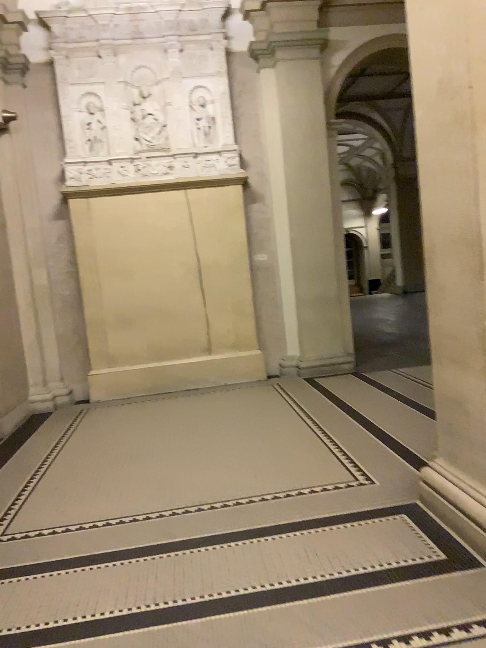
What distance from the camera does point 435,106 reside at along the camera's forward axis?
2.56 metres

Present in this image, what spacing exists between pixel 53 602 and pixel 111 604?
0.95ft

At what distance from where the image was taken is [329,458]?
3902mm

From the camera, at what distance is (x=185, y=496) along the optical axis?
3506mm

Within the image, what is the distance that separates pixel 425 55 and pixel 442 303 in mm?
1198

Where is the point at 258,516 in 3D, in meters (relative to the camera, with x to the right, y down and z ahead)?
(0.09, 1.16, 3.12)

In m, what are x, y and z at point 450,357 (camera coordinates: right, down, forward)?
(1.03, 0.20, 2.66)

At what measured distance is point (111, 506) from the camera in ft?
11.4

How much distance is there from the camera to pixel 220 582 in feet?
8.16

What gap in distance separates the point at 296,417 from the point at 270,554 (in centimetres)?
232

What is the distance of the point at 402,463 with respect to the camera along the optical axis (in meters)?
3.69

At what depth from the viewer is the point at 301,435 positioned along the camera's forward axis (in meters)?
4.47

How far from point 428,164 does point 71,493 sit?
3.07 metres

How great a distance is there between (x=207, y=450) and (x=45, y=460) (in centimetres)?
135

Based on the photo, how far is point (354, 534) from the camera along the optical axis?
280 centimetres

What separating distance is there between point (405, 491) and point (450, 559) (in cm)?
78

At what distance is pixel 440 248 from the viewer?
8.68ft

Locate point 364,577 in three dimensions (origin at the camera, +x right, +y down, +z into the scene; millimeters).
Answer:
(550, 1168, 2418)
